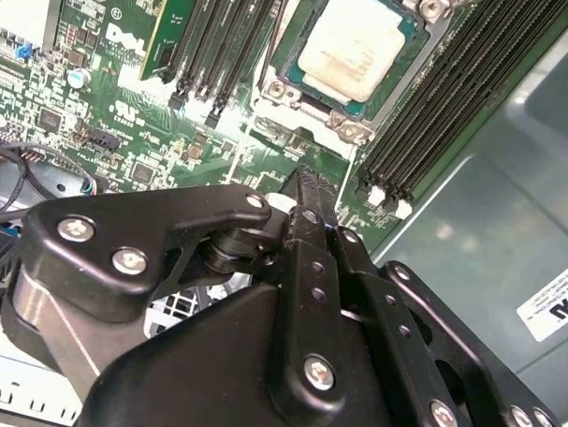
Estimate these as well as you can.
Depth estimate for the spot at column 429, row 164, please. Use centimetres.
Roughly 22.4 centimetres.
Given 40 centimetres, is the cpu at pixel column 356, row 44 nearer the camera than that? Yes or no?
yes
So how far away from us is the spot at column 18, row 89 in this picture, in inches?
Roughly 7.9 inches from the viewpoint.
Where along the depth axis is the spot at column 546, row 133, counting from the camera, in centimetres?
Around 17.5 centimetres.
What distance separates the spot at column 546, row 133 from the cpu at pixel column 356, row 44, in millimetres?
100 millimetres
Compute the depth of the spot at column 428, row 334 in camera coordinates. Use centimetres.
Estimated at 10.5 centimetres.
